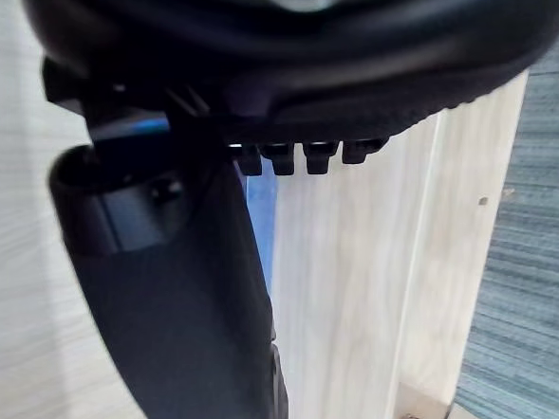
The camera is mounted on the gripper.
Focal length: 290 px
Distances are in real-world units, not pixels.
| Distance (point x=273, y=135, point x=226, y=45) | 24 mm |
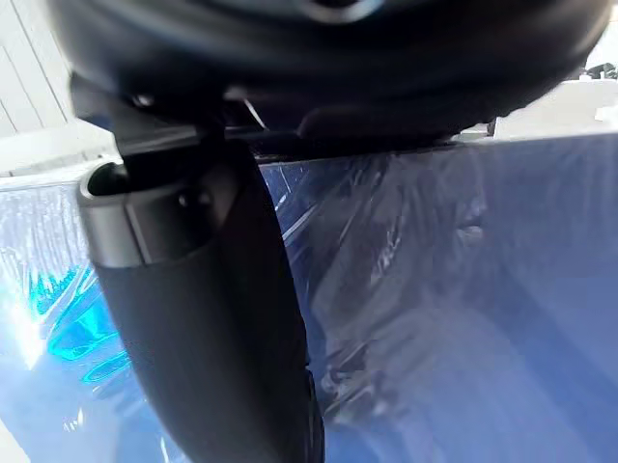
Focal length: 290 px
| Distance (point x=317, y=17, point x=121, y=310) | 70 mm |
